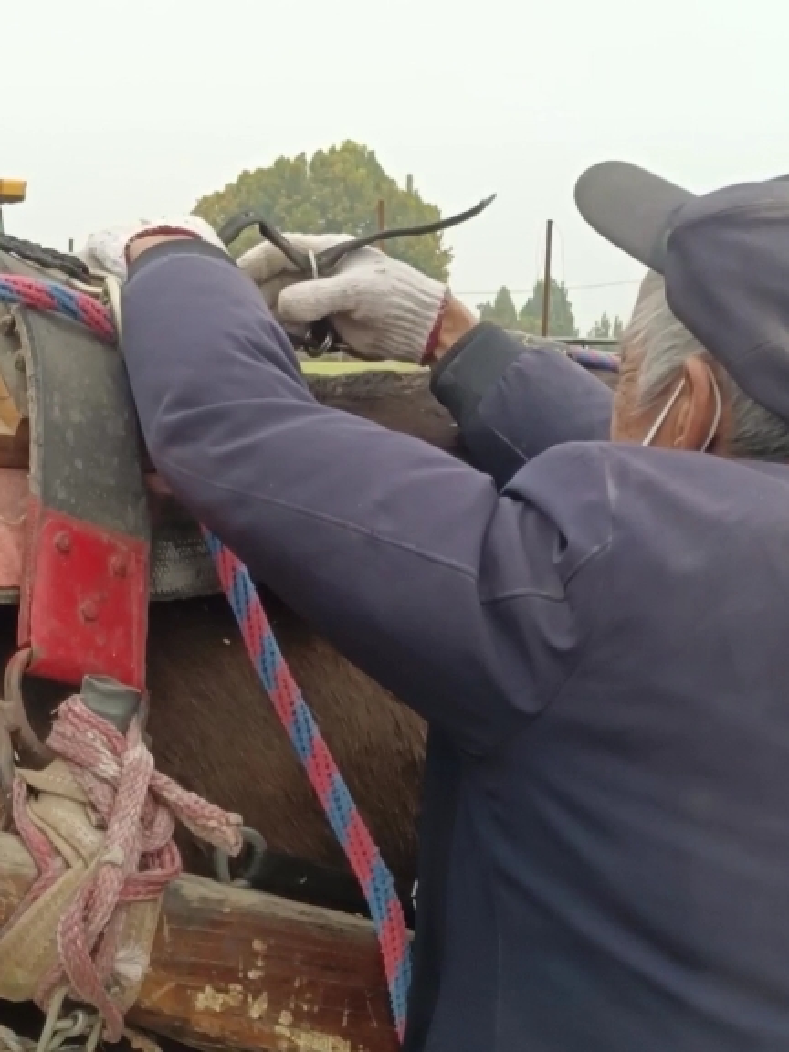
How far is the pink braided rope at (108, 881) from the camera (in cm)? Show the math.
Edge pixels: (243, 822), (105, 1038)
Physical size ≈ 22.8 cm
Size in the image = sqrt((243 - 105)^2 + (1038 - 822)^2) = 256 px
Focal length ≈ 1390 px
Distance = focal length * physical size / size in the image = 1390 * 22.8 / 256 = 123.8 cm
